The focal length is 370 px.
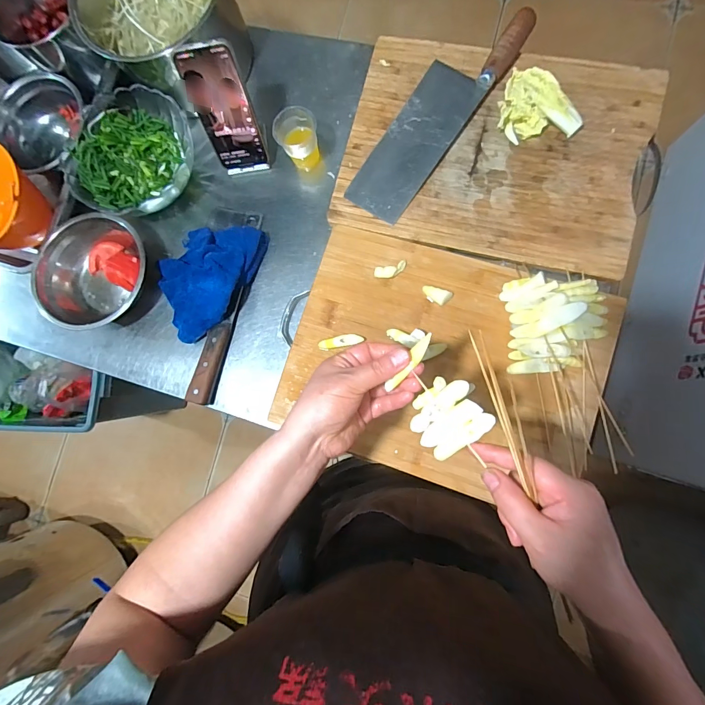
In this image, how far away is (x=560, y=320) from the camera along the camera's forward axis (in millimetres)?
429

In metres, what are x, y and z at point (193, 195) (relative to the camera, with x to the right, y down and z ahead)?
(-0.258, -0.254, 0.599)

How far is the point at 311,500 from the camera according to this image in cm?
48.5

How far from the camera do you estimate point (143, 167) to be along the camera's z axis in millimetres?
571

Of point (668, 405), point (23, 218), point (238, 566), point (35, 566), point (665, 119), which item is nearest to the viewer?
point (238, 566)

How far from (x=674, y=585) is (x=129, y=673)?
107.7 cm

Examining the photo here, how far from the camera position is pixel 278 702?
0.554 feet

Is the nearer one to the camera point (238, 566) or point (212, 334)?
point (238, 566)

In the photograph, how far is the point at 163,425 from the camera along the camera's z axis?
1.39m

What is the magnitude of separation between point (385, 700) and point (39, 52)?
35.16 inches

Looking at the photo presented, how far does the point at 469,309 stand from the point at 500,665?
37.4 cm

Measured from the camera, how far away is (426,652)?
19.9 centimetres

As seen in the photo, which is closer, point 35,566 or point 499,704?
point 499,704

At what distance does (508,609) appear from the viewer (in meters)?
0.27

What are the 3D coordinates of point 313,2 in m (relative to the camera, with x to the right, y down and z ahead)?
(-0.177, -1.586, 1.676)

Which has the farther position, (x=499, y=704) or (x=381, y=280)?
(x=381, y=280)

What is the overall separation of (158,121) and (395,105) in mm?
366

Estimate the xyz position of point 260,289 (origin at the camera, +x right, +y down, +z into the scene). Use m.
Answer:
(-0.138, -0.094, 0.554)

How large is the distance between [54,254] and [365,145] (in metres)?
0.49

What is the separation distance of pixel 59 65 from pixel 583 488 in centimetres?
89.9

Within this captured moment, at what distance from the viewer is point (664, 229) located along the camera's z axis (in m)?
1.13

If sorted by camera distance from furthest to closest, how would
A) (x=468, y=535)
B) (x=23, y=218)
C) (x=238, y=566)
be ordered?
1. (x=23, y=218)
2. (x=468, y=535)
3. (x=238, y=566)

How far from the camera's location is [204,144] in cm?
59.9
